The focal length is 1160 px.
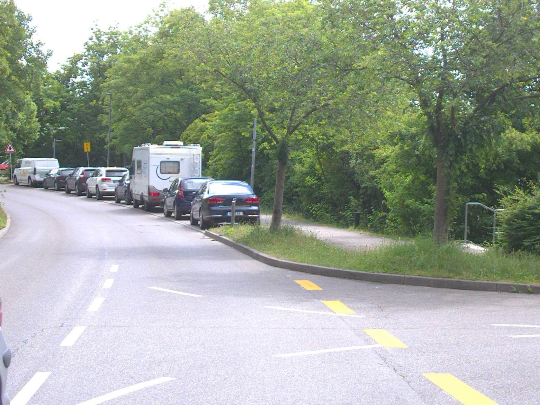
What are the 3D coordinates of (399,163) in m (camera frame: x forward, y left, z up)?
(30.63, -3.42, 1.01)

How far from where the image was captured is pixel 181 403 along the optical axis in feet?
27.1

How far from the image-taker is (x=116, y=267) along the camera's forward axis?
2044 centimetres

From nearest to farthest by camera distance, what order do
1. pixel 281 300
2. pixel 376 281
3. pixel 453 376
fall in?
pixel 453 376 → pixel 281 300 → pixel 376 281

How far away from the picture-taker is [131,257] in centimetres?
2332

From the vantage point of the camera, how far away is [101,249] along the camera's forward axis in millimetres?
25425

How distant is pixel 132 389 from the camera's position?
8796 mm

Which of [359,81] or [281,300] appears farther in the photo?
[359,81]

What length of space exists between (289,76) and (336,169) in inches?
650

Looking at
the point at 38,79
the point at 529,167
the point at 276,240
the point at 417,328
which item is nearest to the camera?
the point at 417,328

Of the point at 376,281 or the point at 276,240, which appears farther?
the point at 276,240

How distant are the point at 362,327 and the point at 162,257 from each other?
1113 centimetres

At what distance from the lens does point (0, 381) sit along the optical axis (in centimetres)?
604

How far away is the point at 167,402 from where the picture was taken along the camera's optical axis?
26.9 feet

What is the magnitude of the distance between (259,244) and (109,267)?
5.34 metres

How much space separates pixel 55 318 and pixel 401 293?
571cm

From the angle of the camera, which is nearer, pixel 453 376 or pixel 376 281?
pixel 453 376

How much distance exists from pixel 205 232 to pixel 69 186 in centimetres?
4136

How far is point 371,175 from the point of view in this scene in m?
35.6

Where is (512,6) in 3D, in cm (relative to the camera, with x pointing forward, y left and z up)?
(1605, -337, 271)

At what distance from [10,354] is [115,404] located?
2.20 metres

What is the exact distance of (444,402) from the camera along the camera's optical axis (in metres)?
8.33

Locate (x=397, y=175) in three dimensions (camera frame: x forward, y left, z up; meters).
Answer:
(33.06, -3.65, 0.76)
